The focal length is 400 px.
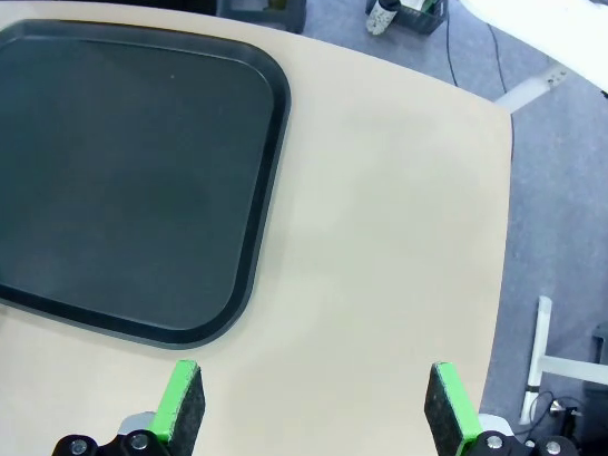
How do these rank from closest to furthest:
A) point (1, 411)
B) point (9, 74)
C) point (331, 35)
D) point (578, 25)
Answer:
point (1, 411)
point (9, 74)
point (578, 25)
point (331, 35)

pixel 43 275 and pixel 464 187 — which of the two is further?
pixel 464 187

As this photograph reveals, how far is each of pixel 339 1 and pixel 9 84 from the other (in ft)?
4.410

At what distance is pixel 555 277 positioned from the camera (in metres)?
1.351

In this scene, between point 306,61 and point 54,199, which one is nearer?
point 54,199

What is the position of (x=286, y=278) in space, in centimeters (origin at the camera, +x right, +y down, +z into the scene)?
(-1.4, 4.0, 32.3)

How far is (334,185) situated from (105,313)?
0.219m

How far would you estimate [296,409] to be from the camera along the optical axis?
307 millimetres

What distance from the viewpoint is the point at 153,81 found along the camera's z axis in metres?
0.325

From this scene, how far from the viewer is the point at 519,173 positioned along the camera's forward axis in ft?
4.524

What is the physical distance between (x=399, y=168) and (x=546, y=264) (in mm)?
1321

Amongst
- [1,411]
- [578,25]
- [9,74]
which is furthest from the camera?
[578,25]

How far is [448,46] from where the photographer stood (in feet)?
4.617

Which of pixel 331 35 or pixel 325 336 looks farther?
pixel 331 35

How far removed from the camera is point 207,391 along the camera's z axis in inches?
11.73

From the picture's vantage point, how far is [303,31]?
1.315 meters

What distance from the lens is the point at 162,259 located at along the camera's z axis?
30.5cm

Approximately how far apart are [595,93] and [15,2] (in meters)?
2.214

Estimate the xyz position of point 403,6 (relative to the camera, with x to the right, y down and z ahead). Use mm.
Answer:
(346, -797, 1253)

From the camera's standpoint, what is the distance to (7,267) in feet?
0.916

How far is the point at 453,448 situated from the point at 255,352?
235 millimetres

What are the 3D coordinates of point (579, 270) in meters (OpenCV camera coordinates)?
(1.140, 0.162, 1.379)

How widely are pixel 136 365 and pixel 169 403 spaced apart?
223 millimetres
